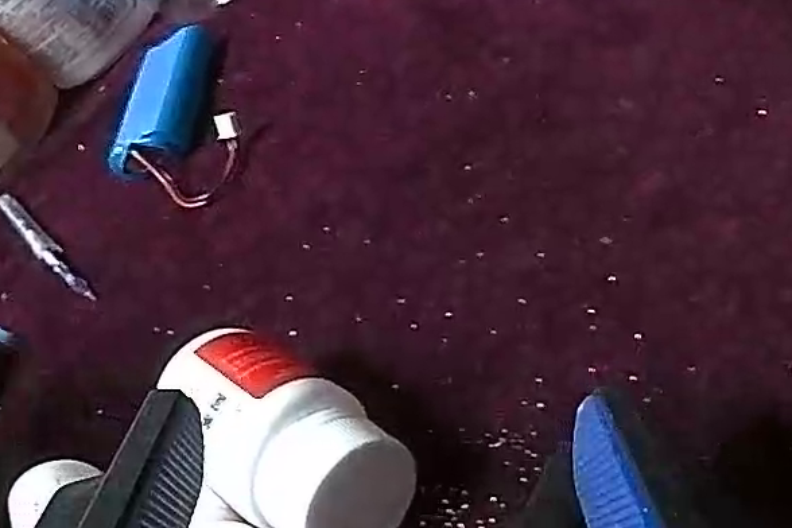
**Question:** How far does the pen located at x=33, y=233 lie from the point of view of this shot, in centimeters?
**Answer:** 33.7 centimeters

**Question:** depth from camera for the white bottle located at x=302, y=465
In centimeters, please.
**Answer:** 14.7 centimeters

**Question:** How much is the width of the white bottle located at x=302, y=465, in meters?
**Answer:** 0.032 meters

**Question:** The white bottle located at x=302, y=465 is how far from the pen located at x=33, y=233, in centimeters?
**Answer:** 23.6 centimeters

